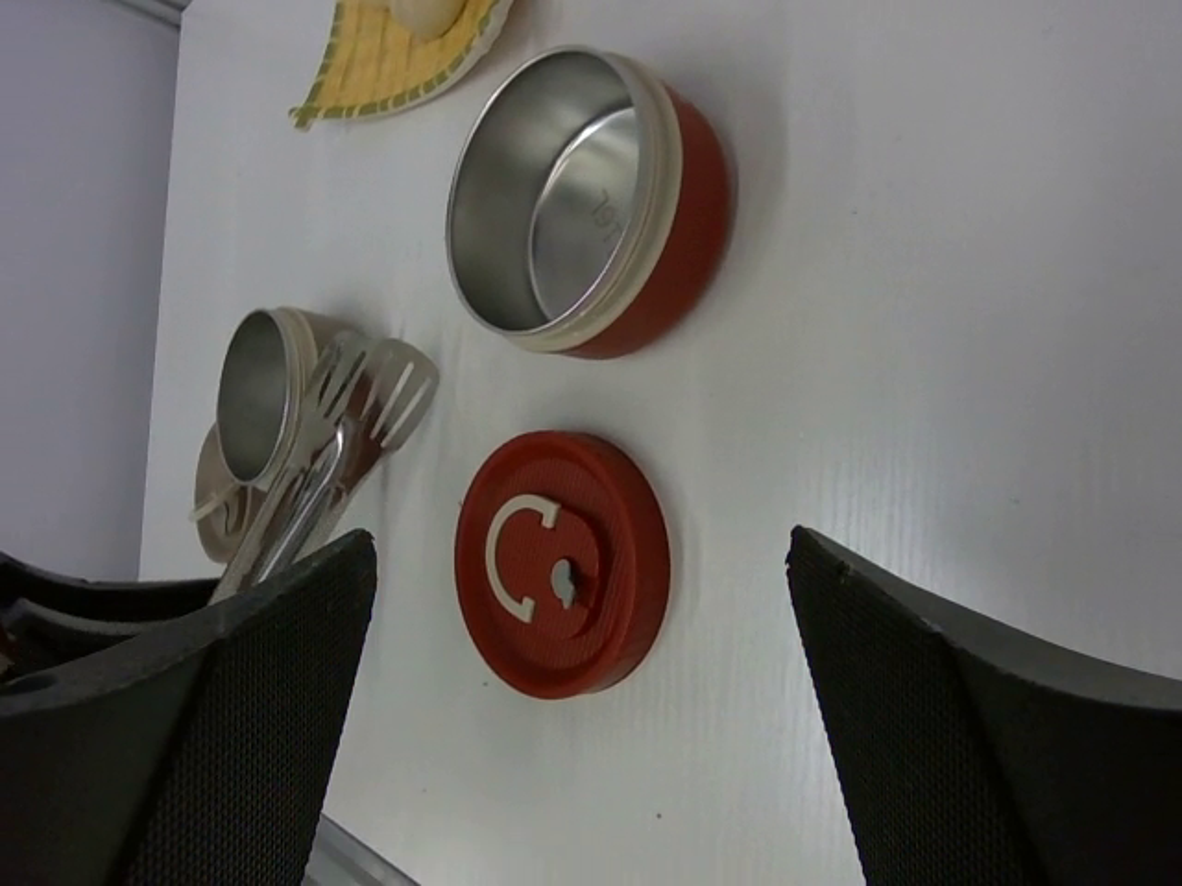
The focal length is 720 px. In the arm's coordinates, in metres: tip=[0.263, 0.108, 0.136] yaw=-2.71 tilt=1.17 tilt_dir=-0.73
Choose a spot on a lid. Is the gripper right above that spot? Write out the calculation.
Lid: at (560, 536)
Where the gripper would land: (840, 544)
Error right in the image: about -0.116 m
Error up in the image: about 0.004 m
Image right, in the arm's axes = (cos(yaw), sin(yaw)) = (cos(-2.71), sin(-2.71)) = (-0.908, -0.418)
Image up, in the arm's axes = (-sin(yaw), cos(yaw)) = (0.418, -0.908)
Move = error right * image right + error up * image up = -0.116 * (-0.908, -0.418) + 0.004 * (0.418, -0.908) = (0.107, 0.045) m
Target = tip + move = (0.263, 0.108) + (0.107, 0.045) = (0.370, 0.153) m
Length of the move = sqrt(0.107^2 + 0.045^2) = 0.116 m
Lined up (within 0.02 m)? 0.116 >= 0.02, so no
